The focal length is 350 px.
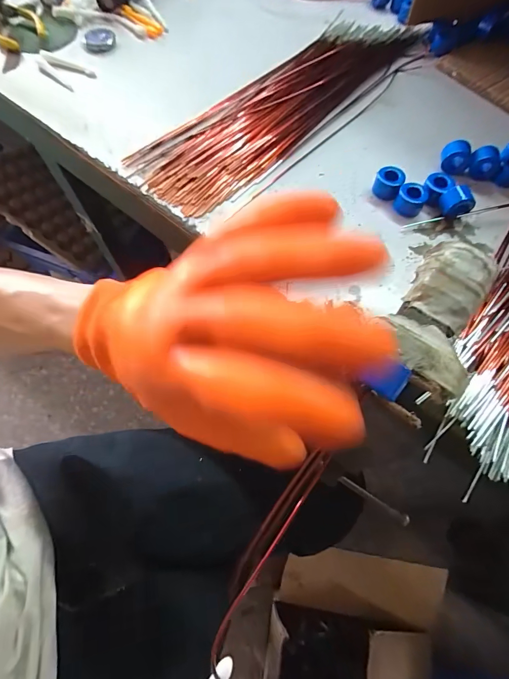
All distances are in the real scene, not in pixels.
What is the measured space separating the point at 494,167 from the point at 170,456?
455 mm

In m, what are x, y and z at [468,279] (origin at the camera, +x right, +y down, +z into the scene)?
(0.126, -0.035, 0.206)

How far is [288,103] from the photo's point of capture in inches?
15.22

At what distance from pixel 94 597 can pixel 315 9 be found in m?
0.747

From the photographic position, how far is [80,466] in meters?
0.368

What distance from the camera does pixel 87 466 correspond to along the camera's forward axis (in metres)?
0.370

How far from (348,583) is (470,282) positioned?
67.6cm

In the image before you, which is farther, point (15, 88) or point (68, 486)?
point (15, 88)

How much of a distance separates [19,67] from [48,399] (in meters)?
0.817

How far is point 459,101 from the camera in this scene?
0.388 meters

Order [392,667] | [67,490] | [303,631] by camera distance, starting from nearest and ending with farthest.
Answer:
[67,490] → [392,667] → [303,631]

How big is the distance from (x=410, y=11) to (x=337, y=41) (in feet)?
0.348

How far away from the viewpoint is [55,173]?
46.3 cm

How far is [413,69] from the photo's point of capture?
1.416ft

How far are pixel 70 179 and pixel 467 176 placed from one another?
46.4 cm

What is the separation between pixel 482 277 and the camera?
0.674ft

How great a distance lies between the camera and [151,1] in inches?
18.22

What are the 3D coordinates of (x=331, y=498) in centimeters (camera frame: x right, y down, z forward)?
(10.0, 20.6, 45.3)

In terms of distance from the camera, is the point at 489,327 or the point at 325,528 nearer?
the point at 489,327

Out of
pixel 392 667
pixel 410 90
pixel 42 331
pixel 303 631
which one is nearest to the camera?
pixel 42 331

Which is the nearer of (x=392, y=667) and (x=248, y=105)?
(x=248, y=105)

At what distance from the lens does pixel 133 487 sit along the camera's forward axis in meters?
0.372

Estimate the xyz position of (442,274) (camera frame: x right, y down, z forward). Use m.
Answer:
(0.113, -0.039, 0.210)
